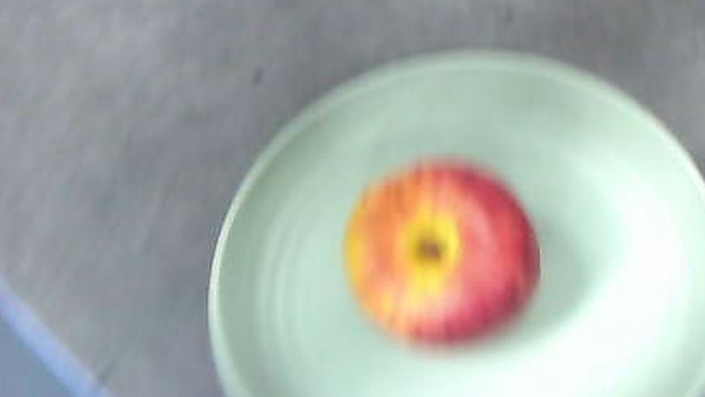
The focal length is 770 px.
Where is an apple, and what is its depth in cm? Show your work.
Pixel: (441, 244)
Endpoints: (355, 295), (524, 211)
Apparent size = √((524 - 355)² + (295 - 211)²) = 189 px
True size ≈ 6.9 cm
Depth = focal length × true size / apparent size = 770 × 6.9 / 189 = 28.1 cm
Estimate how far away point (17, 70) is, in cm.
37.9
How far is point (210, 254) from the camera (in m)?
0.34
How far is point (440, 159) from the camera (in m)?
0.34
